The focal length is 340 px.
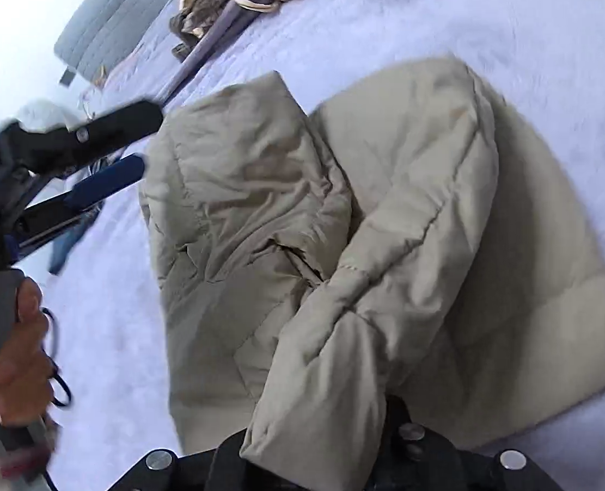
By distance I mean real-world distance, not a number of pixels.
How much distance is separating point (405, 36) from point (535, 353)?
36.5 centimetres

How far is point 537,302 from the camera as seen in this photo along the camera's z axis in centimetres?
13.4

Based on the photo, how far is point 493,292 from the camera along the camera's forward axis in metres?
0.15

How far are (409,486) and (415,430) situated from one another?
0.02m

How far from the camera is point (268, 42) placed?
21.08 inches

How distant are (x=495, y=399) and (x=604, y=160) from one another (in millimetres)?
194

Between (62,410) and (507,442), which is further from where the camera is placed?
(62,410)

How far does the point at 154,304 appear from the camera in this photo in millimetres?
466

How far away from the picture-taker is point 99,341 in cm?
56.5

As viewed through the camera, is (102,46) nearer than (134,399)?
No

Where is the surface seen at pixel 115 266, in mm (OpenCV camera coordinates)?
(-372, 31, 586)

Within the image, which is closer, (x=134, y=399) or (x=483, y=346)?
(x=483, y=346)

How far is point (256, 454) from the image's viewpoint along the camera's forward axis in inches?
2.65

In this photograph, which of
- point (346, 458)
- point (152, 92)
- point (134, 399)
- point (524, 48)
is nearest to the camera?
point (346, 458)

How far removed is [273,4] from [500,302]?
2.442 ft

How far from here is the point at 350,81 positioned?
355 mm

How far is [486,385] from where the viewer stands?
0.14 m

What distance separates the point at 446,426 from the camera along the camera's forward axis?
0.14 m

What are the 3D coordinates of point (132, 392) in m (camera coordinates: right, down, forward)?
(-0.276, 0.221, 0.441)

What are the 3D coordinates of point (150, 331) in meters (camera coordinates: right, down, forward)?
(-0.233, 0.123, 0.456)

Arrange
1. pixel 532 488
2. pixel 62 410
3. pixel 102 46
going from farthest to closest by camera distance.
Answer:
pixel 102 46
pixel 62 410
pixel 532 488

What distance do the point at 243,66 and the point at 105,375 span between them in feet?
2.05

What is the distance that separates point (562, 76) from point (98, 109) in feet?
5.87
